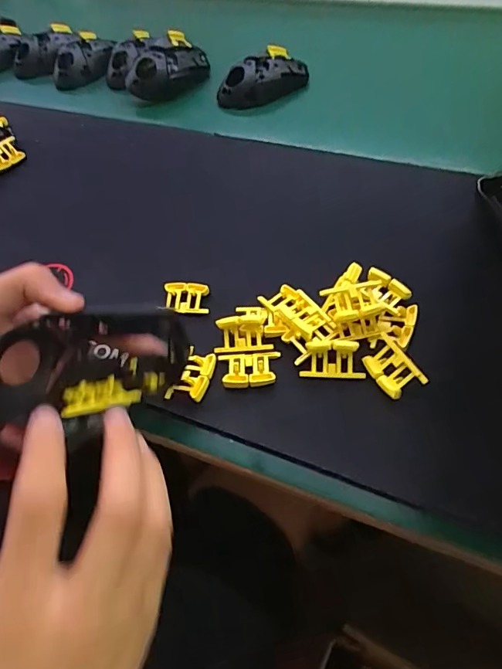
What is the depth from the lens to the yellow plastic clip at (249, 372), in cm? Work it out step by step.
Edges: (218, 360), (280, 356)
True size across the line of sight ≈ 4.4 cm
Size in pixels = √((280 - 218)² + (360 - 356)²) = 62 px
Focal length ≈ 440 px
Distance = focal length × true size / size in pixels = 440 × 4.4 / 62 = 31.2 cm
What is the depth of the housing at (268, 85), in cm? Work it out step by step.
Edges: (216, 95), (307, 69)
True size across the line of sight ≈ 11.4 cm
Size in pixels = √((307 - 216)² + (95 - 69)²) = 95 px
Distance = focal length × true size / size in pixels = 440 × 11.4 / 95 = 52.8 cm
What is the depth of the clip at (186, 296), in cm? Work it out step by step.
Edges: (164, 291), (209, 291)
True size across the line of sight ≈ 3.7 cm
Size in pixels = 209 - 164 = 45 px
Distance = focal length × true size / size in pixels = 440 × 3.7 / 45 = 36.2 cm
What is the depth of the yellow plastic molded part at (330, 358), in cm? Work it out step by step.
Edges: (299, 371), (365, 374)
True size across the line of sight ≈ 4.7 cm
Size in pixels = √((365 - 299)² + (374 - 371)²) = 66 px
Distance = focal length × true size / size in pixels = 440 × 4.7 / 66 = 31.3 cm
